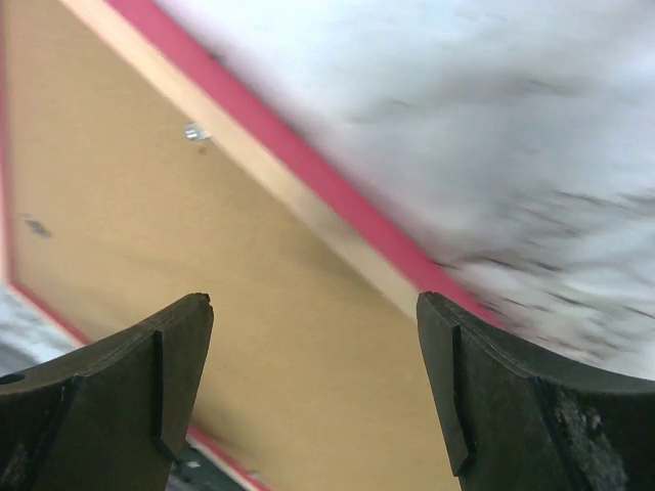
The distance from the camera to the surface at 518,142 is thirteen centimetres.
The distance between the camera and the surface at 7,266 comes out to thirty-eight centimetres.
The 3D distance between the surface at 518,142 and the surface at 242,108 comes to ten centimetres.
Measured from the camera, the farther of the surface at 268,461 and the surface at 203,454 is the surface at 203,454.
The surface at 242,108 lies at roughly fifteen centimetres from the camera.
